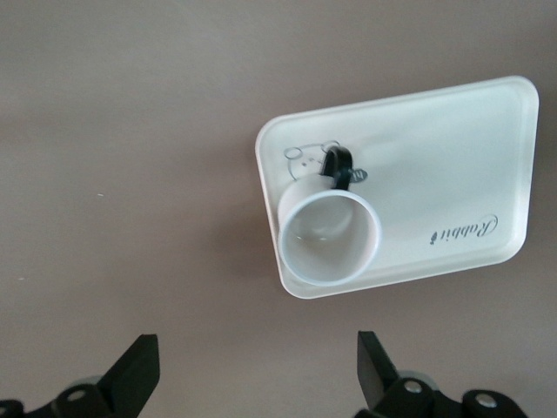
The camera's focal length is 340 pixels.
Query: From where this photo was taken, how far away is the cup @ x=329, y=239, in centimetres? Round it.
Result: Looks like 40 cm.
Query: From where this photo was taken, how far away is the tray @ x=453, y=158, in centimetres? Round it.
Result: Looks like 38 cm.
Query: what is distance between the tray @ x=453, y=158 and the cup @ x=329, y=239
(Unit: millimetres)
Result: They're about 169 mm apart.
